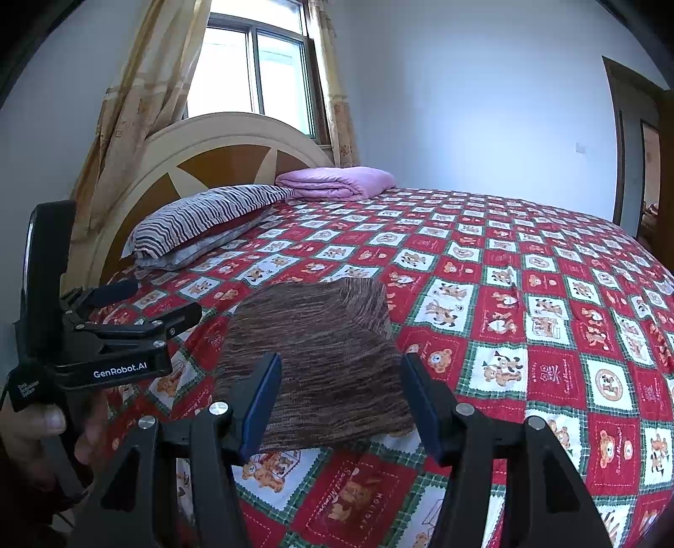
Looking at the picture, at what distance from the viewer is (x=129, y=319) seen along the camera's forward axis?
38.5 cm

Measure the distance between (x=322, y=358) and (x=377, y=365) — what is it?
0.055 meters

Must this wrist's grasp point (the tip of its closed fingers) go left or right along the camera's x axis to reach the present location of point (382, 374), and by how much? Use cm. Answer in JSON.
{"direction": "right", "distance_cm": 3.7}

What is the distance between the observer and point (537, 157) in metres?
1.423

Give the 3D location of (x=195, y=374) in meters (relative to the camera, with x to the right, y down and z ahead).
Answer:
(-0.180, 0.107, 0.274)

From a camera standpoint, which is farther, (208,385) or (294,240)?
(294,240)

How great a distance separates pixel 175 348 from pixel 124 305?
28.4 centimetres

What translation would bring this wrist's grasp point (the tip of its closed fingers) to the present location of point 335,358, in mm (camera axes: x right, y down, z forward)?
(-4, 31, 116)

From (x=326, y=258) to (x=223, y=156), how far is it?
868mm

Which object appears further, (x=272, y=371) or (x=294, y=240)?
(x=294, y=240)

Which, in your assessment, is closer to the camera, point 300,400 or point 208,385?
point 300,400

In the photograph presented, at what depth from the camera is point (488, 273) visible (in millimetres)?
436

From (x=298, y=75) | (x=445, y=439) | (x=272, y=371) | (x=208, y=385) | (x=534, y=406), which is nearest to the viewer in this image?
(x=445, y=439)

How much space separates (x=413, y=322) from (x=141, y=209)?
1.021 m

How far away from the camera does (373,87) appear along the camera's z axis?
1.761 metres

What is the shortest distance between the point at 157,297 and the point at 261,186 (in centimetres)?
56.6

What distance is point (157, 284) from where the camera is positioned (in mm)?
538

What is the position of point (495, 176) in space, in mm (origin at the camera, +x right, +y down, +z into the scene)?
(1282, -922, 1688)

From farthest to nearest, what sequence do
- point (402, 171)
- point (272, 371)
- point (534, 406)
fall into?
point (402, 171) → point (534, 406) → point (272, 371)

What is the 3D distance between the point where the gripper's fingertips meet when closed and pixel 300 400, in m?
0.119

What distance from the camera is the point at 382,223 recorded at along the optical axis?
0.766 metres

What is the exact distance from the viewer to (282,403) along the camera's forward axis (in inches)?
8.64

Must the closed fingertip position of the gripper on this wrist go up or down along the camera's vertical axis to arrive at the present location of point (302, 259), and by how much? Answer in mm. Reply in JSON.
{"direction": "up", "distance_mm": 104}

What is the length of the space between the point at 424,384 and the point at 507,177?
7.434 ft

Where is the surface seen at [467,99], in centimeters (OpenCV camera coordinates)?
(104.8, -154.5, 148.4)

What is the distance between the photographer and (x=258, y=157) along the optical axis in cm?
118.2

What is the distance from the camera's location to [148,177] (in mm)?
733
